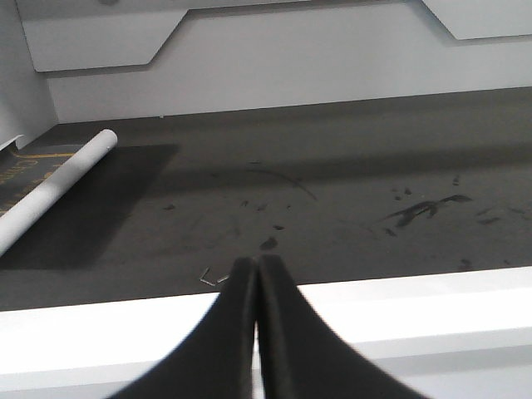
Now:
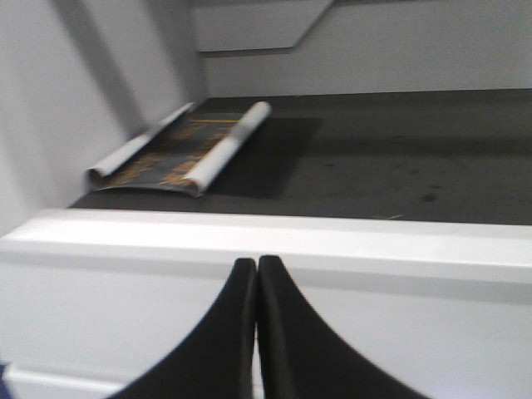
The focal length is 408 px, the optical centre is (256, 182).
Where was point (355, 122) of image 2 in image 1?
[214, 147]
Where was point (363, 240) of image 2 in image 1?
[169, 329]
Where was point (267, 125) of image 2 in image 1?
[112, 157]
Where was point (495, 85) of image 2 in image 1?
[358, 95]
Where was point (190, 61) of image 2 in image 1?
[22, 84]
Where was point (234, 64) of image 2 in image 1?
[83, 84]
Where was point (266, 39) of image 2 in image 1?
[115, 56]
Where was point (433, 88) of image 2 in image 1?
[300, 102]
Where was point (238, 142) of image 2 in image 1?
[58, 188]
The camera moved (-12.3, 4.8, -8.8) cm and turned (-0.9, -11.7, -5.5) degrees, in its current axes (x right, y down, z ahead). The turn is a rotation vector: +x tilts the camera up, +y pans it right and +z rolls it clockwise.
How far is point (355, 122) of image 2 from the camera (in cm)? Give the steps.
Match in image 1: (214, 147)
Lens distortion: small
Without the rotation = (214, 147) rotated by (0.9, 11.7, 5.5) degrees = (301, 141)
Shift in x = 301 − 355 = -54 px
Pixels from centre = 301 − 256 = 45 px
Depth = (focal length × move right − pixels from centre × move ahead) / shift = (408 × (-12.3) − 45 × (-8.8)) / (-54) = (-5018.4 − (-396)) / (-54) = -4622.4 / (-54) = 85.6 cm
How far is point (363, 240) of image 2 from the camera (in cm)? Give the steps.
Match in image 1: (169, 329)
Lens distortion: small
Without the rotation = (169, 329) rotated by (0.9, 11.7, 5.5) degrees = (241, 313)
Shift in x = 241 − 363 = -122 px
Pixels from centre = 241 − 256 = -15 px
Depth = (focal length × move right − pixels from centre × move ahead) / shift = (408 × (-12.3) − (-15) × (-8.8)) / (-122) = (-5018.4 − 132) / (-122) = -5150.4 / (-122) = 42.2 cm
